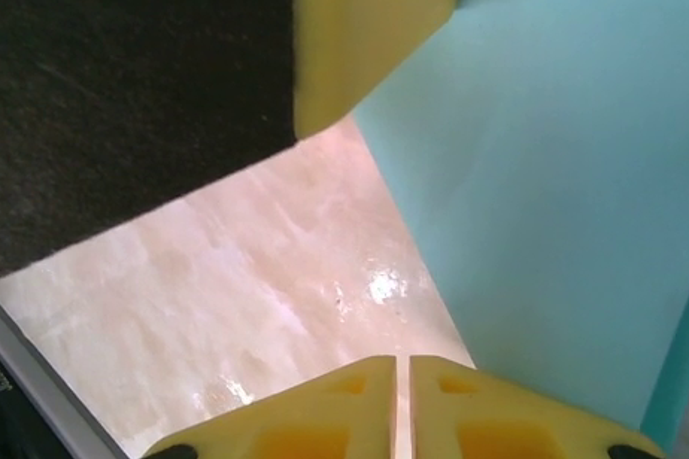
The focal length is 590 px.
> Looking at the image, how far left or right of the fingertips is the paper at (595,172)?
right: 1.0 in
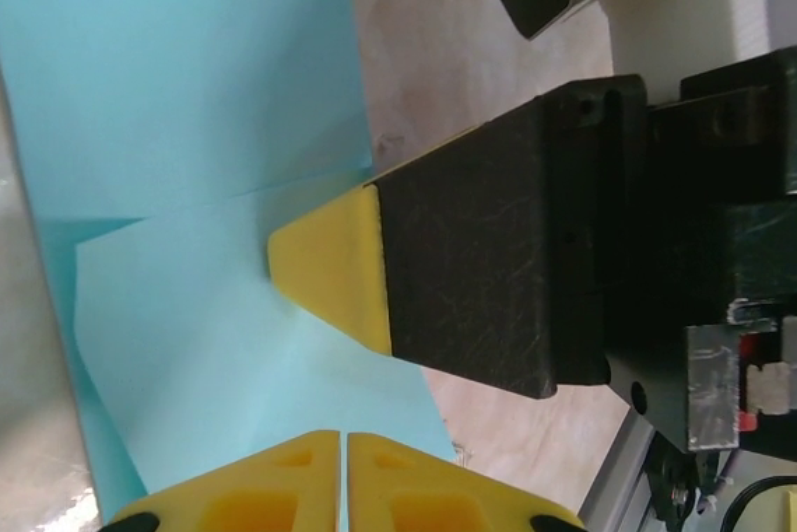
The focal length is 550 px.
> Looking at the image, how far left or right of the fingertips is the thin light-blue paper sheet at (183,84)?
left: 1.5 in
